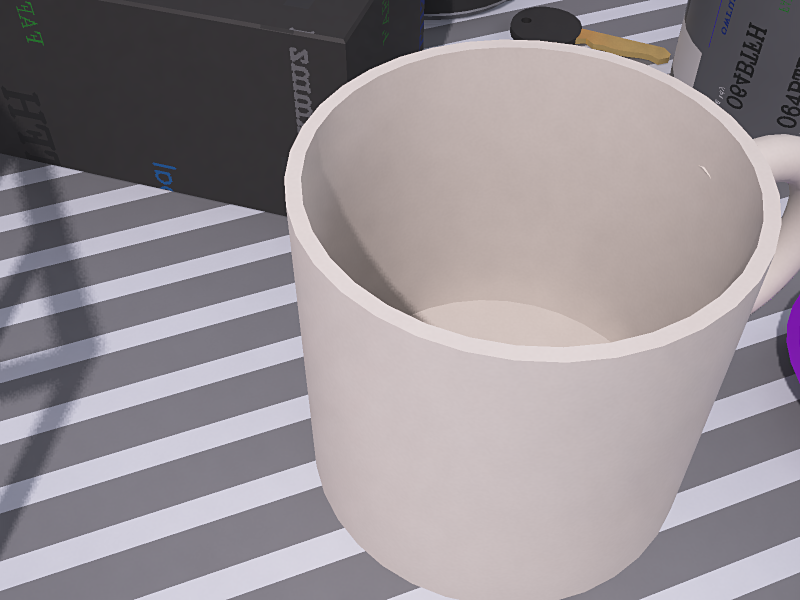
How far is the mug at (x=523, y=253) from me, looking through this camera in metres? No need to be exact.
~0.24 m
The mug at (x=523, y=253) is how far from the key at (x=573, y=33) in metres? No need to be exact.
~0.14 m
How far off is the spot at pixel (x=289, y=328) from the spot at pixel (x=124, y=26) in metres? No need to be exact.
~0.09 m
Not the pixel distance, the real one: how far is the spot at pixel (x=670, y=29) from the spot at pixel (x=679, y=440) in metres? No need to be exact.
~0.23 m
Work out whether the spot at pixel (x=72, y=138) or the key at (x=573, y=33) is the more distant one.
the key at (x=573, y=33)
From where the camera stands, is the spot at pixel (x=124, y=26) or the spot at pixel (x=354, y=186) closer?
the spot at pixel (x=354, y=186)
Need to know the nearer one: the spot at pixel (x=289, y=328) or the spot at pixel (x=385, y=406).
the spot at pixel (x=385, y=406)
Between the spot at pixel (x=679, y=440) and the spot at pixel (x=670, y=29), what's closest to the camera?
the spot at pixel (x=679, y=440)
